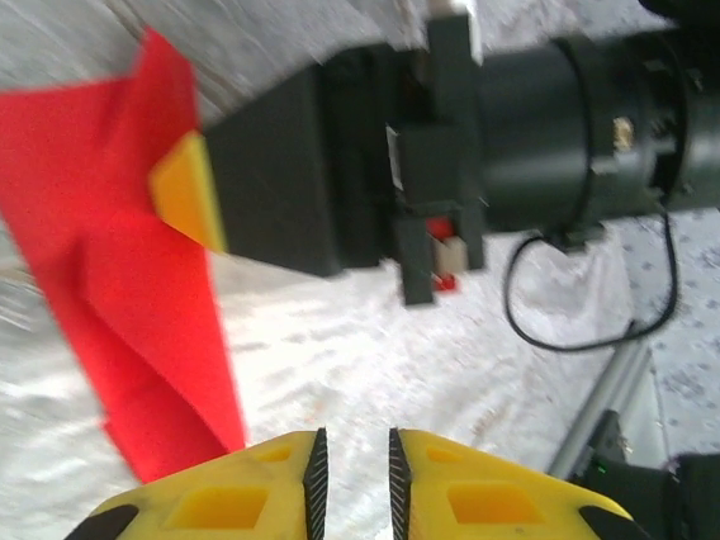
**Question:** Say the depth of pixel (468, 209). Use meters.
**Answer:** 0.118m from the camera.

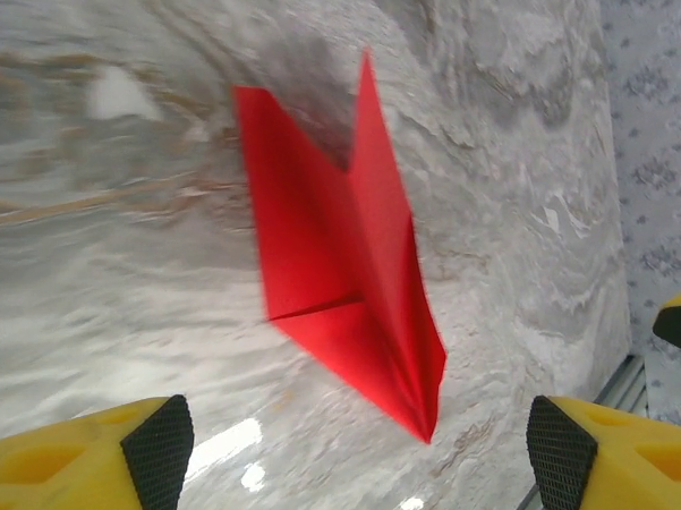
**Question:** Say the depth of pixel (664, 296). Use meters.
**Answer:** 0.571m from the camera.

